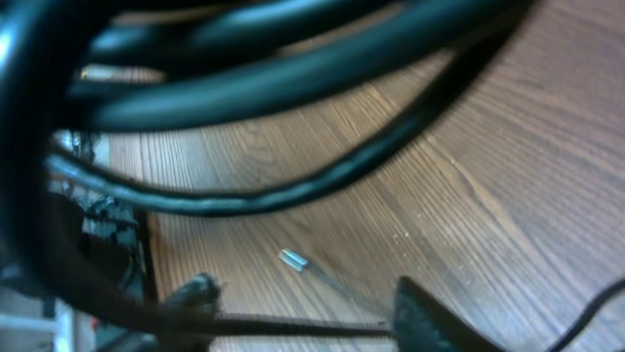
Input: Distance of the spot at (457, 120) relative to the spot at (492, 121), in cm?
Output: 3.3 centimetres
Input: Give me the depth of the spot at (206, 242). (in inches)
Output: 15.4 inches
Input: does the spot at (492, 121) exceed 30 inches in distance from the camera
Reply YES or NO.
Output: NO
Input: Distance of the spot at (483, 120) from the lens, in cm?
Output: 32.8 centimetres
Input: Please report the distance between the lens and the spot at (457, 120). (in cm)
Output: 33.9 centimetres
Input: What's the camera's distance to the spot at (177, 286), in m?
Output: 0.376 metres
